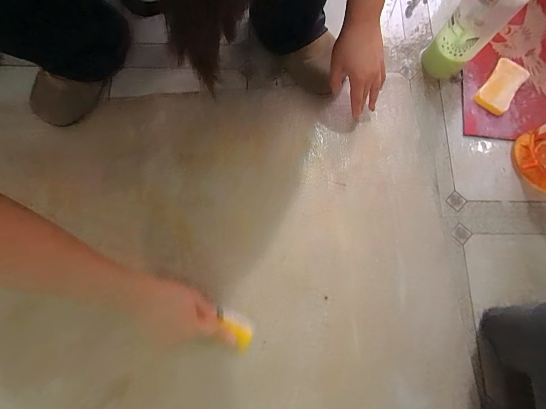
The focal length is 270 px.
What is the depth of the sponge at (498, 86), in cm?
47.2
